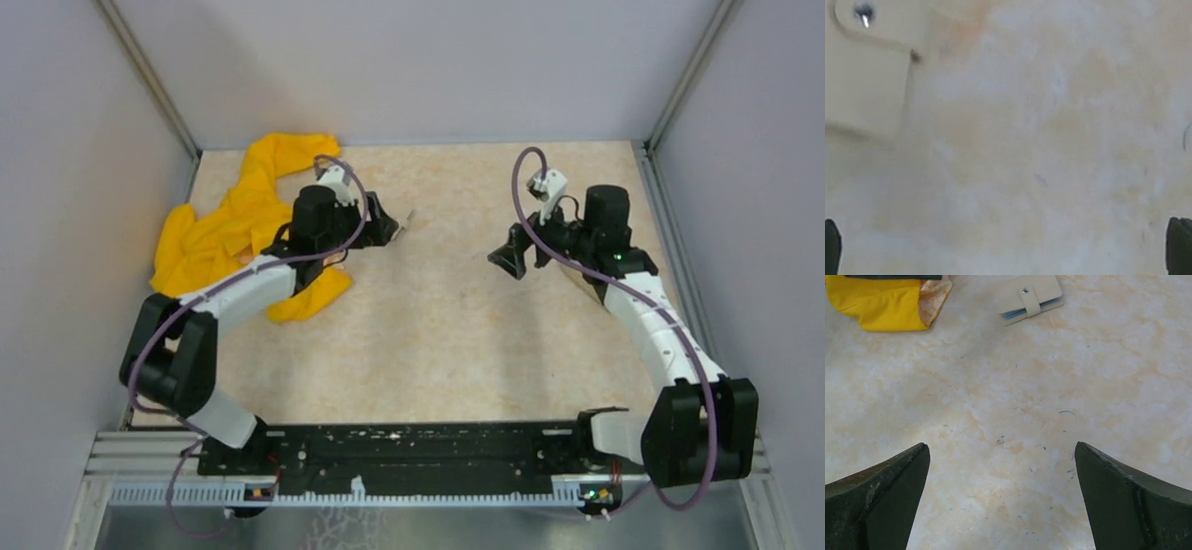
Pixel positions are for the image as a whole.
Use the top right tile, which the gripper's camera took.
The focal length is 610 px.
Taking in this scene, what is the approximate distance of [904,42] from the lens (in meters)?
0.272

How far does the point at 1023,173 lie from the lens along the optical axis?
0.309m

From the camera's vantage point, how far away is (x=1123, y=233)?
32.6 cm

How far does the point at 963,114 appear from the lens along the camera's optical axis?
0.991 feet

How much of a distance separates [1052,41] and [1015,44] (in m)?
0.023

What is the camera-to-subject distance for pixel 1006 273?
0.293m

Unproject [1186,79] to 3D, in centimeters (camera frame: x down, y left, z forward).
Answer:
(-3.5, -10.8, 37.0)

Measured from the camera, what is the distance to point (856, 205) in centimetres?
27.0

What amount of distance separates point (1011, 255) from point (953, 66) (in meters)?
0.098

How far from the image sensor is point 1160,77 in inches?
14.24

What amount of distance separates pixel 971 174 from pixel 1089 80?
91 millimetres

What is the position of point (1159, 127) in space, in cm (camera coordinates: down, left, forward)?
(-0.6, -8.7, 35.3)

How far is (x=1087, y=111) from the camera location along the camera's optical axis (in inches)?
13.16

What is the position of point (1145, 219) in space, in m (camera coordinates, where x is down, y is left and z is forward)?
(0.045, -0.075, 0.334)

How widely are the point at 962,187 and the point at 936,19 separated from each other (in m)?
0.086

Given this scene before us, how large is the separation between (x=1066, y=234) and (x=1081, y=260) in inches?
0.61

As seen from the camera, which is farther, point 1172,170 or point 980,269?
point 1172,170

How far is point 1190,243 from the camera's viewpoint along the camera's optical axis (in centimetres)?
12.9

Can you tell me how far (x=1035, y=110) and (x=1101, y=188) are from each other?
0.055 m
